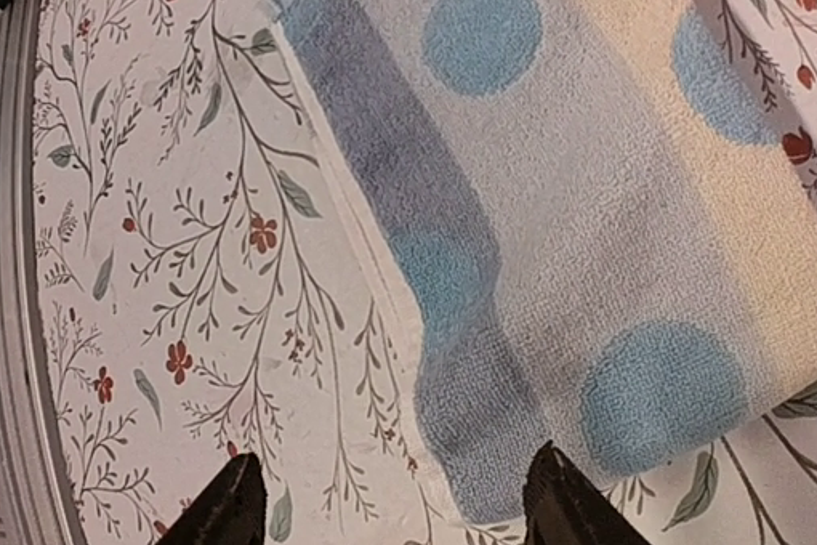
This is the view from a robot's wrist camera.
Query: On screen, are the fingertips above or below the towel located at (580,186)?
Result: below
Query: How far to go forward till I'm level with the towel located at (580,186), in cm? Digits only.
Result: 6.5
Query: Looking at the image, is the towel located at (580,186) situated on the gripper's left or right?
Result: right
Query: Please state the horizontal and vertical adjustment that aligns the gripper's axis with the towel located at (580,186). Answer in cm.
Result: right: 5.0, up: 3.1
